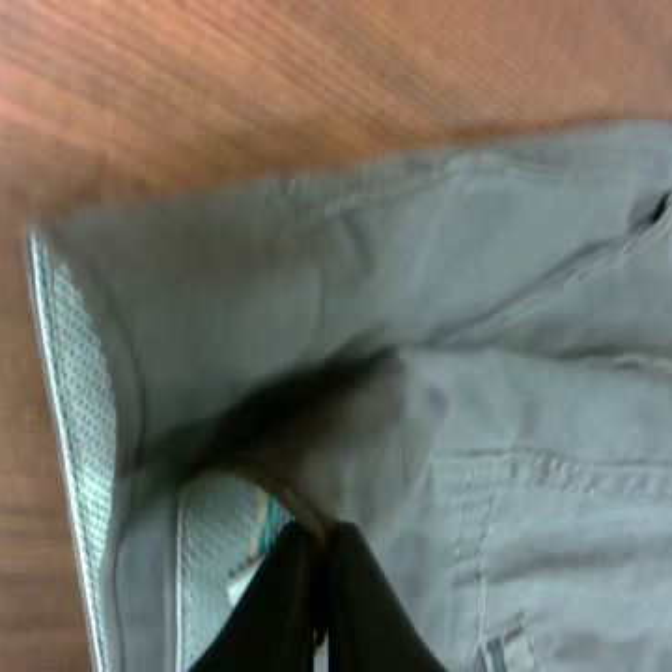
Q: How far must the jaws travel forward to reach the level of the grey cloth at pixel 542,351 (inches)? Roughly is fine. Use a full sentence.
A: Depth-wise, along the approach, the grey cloth at pixel 542,351 lies in front of the fingers by 4 in.
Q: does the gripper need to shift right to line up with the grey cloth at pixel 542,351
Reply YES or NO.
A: YES
